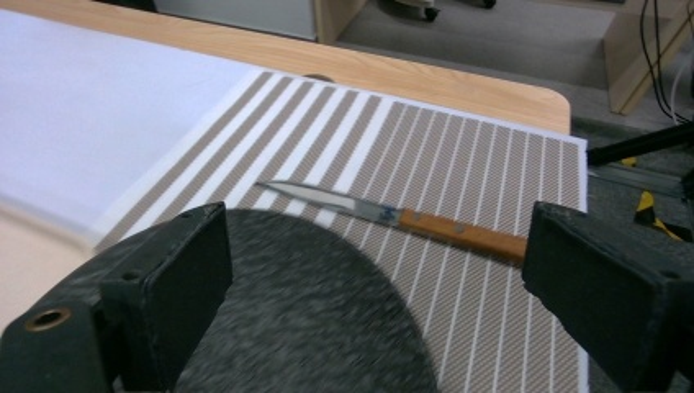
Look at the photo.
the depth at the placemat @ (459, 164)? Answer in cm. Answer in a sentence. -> The camera is separated from the placemat @ (459, 164) by 26.7 cm.
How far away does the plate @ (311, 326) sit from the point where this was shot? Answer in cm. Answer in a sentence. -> The estimated depth of the plate @ (311, 326) from the camera is 18.2 cm.
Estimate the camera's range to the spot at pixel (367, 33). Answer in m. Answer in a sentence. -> In camera coordinates, the spot at pixel (367, 33) has a depth of 1.623 m.
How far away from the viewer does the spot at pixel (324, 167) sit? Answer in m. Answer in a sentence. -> The camera is separated from the spot at pixel (324, 167) by 0.267 m.
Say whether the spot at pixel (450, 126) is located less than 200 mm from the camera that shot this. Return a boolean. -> False
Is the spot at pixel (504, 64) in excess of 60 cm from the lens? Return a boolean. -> True
